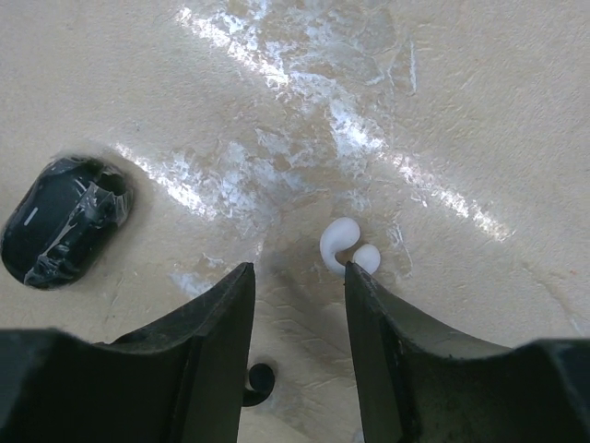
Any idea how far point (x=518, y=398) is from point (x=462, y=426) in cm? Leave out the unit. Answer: 1.5
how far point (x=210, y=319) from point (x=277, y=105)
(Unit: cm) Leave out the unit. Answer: 10.4
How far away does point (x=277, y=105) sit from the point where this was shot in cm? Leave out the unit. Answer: 15.8
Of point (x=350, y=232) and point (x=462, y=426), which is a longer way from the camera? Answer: point (x=350, y=232)
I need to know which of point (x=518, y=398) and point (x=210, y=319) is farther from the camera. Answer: point (x=210, y=319)
